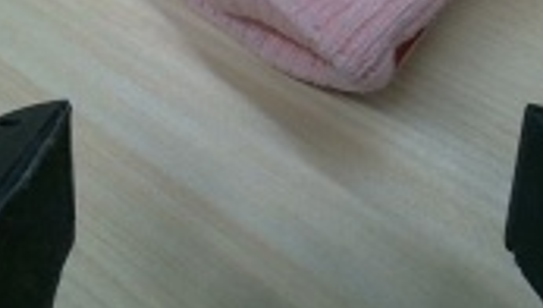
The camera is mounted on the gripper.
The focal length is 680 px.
estimated depth of the surface at (x=240, y=284): 12.8 cm
camera depth of the surface at (x=268, y=281): 12.8 cm
the surface at (x=196, y=108) camera range: 14.4 cm
camera proximity the surface at (x=171, y=77) vs the surface at (x=287, y=14): the surface at (x=287, y=14)
